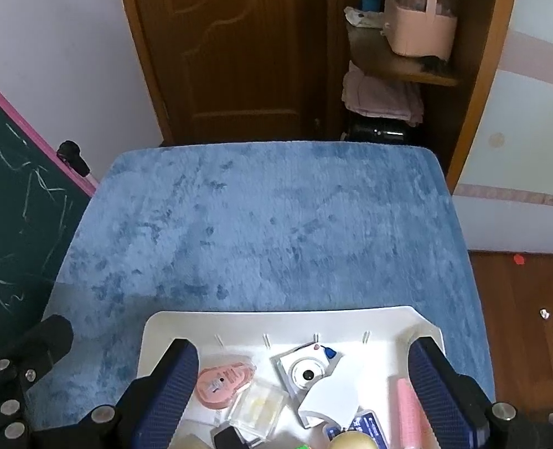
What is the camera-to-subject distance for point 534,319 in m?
0.986

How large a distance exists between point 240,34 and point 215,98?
0.351m

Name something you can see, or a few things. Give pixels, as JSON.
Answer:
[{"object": "white tray", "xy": [167, 331]}]

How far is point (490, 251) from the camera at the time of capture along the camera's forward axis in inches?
47.00

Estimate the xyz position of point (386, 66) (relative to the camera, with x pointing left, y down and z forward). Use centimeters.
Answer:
(-27.5, -41.7, 79.1)

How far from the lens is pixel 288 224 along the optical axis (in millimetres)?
517

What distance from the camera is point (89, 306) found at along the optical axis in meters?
0.453

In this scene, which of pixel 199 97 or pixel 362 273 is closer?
pixel 362 273

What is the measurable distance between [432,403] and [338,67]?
4.699ft

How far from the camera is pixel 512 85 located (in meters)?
0.662

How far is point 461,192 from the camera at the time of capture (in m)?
0.979

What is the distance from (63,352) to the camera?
122 mm

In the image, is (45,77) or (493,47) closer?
(493,47)

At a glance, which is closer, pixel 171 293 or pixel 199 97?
pixel 171 293

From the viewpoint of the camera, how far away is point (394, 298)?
421 mm

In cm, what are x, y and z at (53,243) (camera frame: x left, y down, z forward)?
(49.0, 3.1, 63.3)

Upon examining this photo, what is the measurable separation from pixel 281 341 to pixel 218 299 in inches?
4.24

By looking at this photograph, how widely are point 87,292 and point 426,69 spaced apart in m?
0.918
